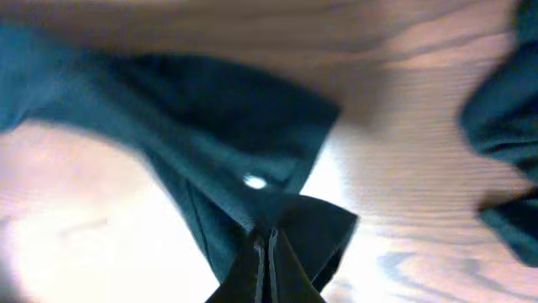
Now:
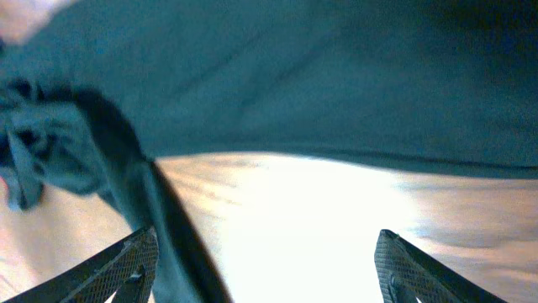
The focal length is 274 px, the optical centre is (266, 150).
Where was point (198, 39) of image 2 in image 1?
out of view
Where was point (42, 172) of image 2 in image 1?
out of view
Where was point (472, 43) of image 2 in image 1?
out of view
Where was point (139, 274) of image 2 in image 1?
on the gripper
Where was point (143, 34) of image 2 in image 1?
out of view
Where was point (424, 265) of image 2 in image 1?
on the gripper
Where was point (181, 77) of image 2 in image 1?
out of view
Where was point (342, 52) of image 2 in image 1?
out of view
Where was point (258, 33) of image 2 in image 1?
out of view
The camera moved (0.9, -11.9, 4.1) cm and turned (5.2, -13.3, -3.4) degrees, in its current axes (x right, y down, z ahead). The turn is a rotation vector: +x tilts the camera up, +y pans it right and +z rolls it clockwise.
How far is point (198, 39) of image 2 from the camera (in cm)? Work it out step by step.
Same point in image 1: out of view, so can't triangulate
Depth by eye ≈ 23.4 cm
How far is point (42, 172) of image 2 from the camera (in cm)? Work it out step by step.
Same point in image 1: out of view, so can't triangulate
Depth by eye ≈ 34.0 cm
